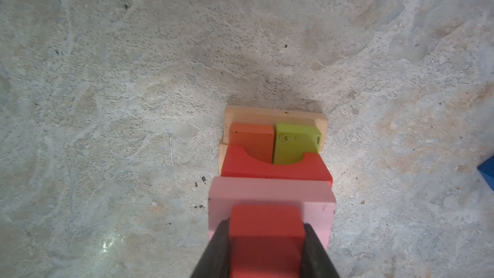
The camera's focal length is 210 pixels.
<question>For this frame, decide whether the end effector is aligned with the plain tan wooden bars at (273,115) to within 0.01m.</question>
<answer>Nope</answer>
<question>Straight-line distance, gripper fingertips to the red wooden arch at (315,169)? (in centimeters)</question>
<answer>roughly 4.3cm</answer>
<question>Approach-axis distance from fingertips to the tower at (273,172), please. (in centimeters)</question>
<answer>Around 2.4cm to go.</answer>
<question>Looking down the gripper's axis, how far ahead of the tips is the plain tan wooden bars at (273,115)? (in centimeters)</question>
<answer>Approx. 6.8cm.</answer>
